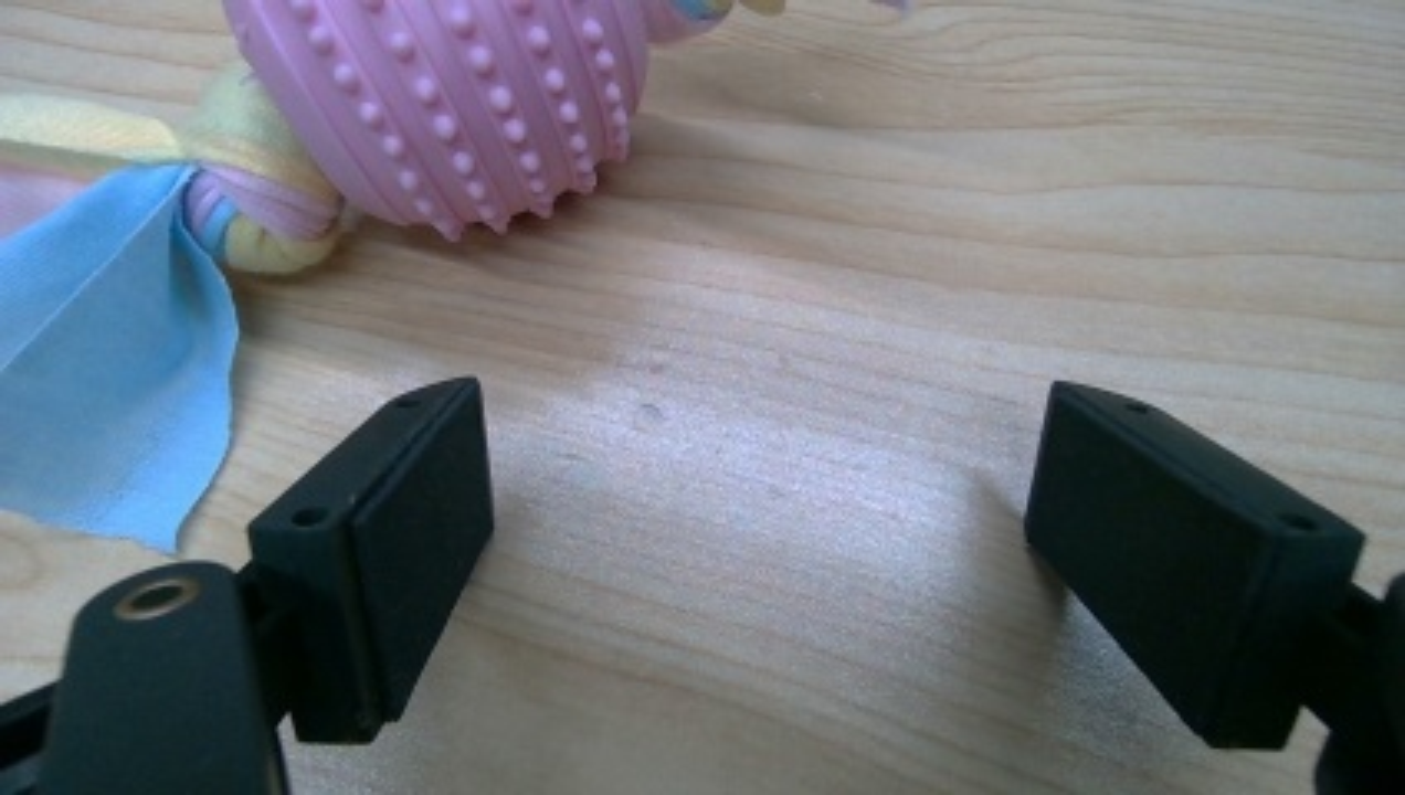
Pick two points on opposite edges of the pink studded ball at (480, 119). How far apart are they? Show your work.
True size ≈ 4.3 cm
Endpoints: (289, 119), (627, 119)
Size in pixels = 627 - 289 = 338 px
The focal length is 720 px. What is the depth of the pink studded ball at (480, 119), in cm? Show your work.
Distance = focal length × true size / size in pixels = 720 × 4.3 / 338 = 9.2 cm
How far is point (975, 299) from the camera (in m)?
0.119
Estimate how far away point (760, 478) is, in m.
0.105
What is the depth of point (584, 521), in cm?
10.2
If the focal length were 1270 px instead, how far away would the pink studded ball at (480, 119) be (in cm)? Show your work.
Distance = focal length × true size / size in pixels = 1270 × 4.3 / 338 = 16.2 cm
